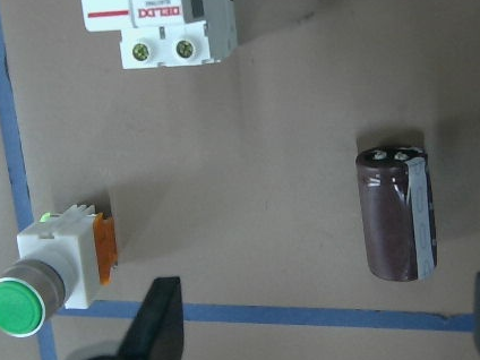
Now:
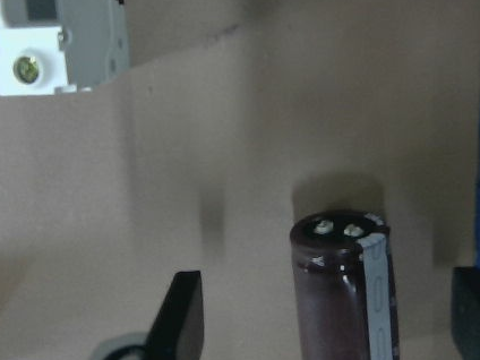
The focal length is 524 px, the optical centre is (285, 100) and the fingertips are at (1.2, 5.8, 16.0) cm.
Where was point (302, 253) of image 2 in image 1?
[364, 171]
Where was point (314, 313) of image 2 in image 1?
[374, 212]
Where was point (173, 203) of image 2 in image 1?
[269, 142]
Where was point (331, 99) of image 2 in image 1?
[383, 64]
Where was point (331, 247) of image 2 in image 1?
[385, 166]
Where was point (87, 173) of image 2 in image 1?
[209, 122]
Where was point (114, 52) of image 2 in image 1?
[229, 35]
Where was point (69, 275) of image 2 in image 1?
[196, 196]
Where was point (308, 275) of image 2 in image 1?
[369, 187]
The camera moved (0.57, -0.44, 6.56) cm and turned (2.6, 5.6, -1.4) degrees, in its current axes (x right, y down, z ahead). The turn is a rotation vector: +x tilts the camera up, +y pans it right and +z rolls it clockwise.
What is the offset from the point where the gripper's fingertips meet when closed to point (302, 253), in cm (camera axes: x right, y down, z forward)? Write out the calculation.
In image 1: (364, 171)
Lens distortion: small
Corrected for the turn = (364, 171) rotated by (-2.6, -5.6, 1.4) degrees = (311, 196)
Disparity in y = 196 - 253 = -57 px
Pixels from centre = 196 - 100 = 96 px
Depth = (focal length * move down - pixels from centre * move ahead) / disparity = (524 * (-0.44) - 96 * 6.56) / (-57) = (-230.56 - 629.76) / (-57) = -860.32 / (-57) = 15.1 cm
Right of the camera = (x - centre x) * depth / focal length = (302 - 285) * 15.1 / 524 = 0.5 cm
Down from the camera = (y - centre y) * depth / focal length = (253 - 100) * 15.1 / 524 = 4.4 cm
From the fingertips = (right, down, depth) - fingertips = (0.5, 4.4, 15.1) - (1.2, 5.8, 16.0) = (-0.7, -1.4, -0.9) cm
Between the fingers? maybe
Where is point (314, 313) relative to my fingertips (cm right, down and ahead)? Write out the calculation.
In image 1: (374, 212)
Lens distortion: small
Corrected for the turn = (374, 212) rotated by (-2.6, -5.6, 1.4) degrees = (320, 237)
Disparity in y = 237 - 313 = -76 px
Pixels from centre = 237 - 100 = 137 px
Depth = (focal length * move down - pixels from centre * move ahead) / disparity = (524 * (-0.44) - 137 * 6.56) / (-76) = (-230.56 - 898.72) / (-76) = -1129.28 / (-76) = 14.9 cm
Right of the camera = (x - centre x) * depth / focal length = (314 - 285) * 14.9 / 524 = 0.8 cm
Down from the camera = (y - centre y) * depth / focal length = (313 - 100) * 14.9 / 524 = 6.1 cm
From the fingertips = (right, down, depth) - fingertips = (0.8, 6.1, 14.9) - (1.2, 5.8, 16.0) = (-0.4, 0.3, -1.1) cm
Between the fingers? yes
